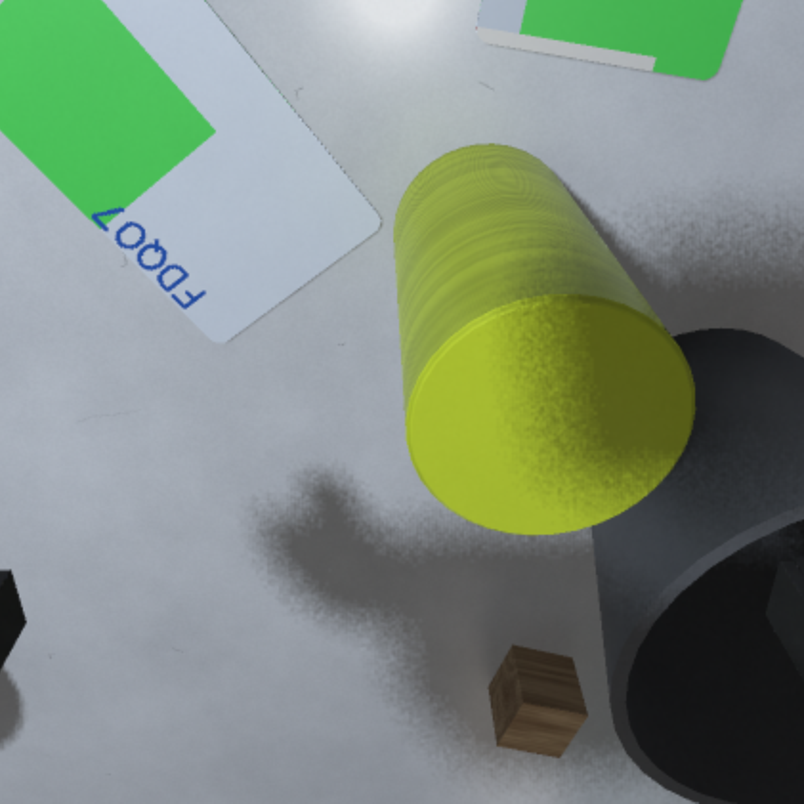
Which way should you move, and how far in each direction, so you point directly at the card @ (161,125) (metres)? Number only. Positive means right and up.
-0.05, +0.05
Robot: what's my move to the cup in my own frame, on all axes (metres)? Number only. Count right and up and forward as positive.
+0.08, -0.07, +0.06
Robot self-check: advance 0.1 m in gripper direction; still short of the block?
Nope
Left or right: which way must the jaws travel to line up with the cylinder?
right
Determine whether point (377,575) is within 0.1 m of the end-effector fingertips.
Nope
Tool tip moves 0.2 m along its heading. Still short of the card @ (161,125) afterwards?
Nope
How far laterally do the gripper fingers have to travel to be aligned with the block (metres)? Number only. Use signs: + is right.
+0.04
